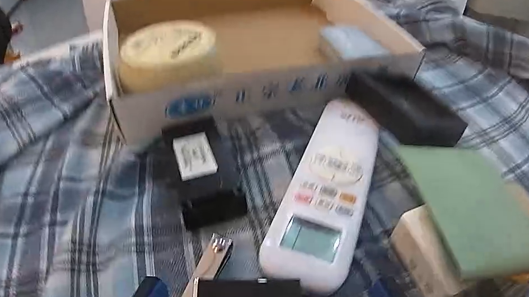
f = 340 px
A lid slides in horizontally and hides the white remote at [323, 199] only after hiding the black charger at [202, 174]. From which side of the image does it enter: left or right?
left
To move the black case at [405, 107] farther from the frame's centre, would a left or right pan of the camera help?
left
Would a leftward swipe starting at the white remote at [323, 199], as seen by the camera, head toward the black charger at [202, 174]?
yes
